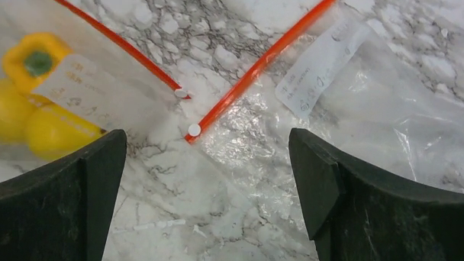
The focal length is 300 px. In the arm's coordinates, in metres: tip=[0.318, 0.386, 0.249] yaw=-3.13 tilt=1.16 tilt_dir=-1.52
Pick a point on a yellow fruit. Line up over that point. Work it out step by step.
Yellow fruit: at (10, 109)
Spot straight below the gripper: (230, 163)
Error right in the picture ≈ -0.232 m
Error up in the picture ≈ 0.054 m
Picture right, in the arm's axes = (cos(yaw), sin(yaw)) = (cos(-3.13), sin(-3.13)) = (-1.000, -0.012)
Picture up, in the arm's axes = (-sin(yaw), cos(yaw)) = (0.012, -1.000)
Move = error right * picture right + error up * picture up = -0.232 * (-1.000, -0.012) + 0.054 * (0.012, -1.000) = (0.233, -0.051) m
Goal = tip + move = (0.318, 0.386) + (0.233, -0.051) = (0.551, 0.335) m
Length of the move = sqrt(0.233^2 + (-0.051)^2) = 0.239 m
Lined up before moving (within 0.02 m)? 0.239 >= 0.02, so no
